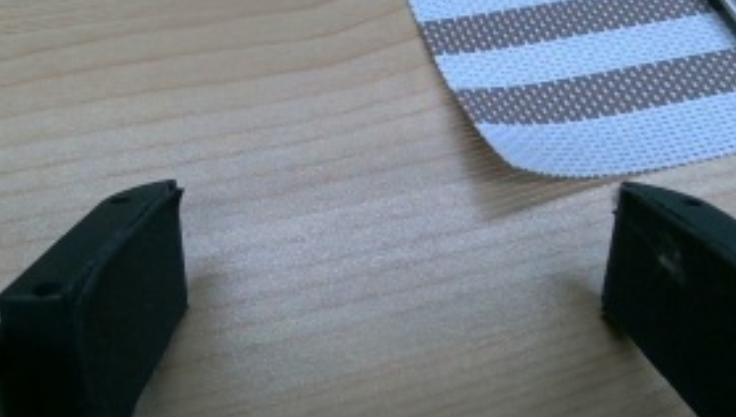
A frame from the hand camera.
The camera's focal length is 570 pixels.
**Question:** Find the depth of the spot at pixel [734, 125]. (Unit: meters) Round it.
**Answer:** Its depth is about 0.12 m.

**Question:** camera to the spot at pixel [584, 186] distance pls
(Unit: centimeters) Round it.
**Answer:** About 12 cm from the camera.

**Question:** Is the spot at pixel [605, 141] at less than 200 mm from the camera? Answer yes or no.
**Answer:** yes

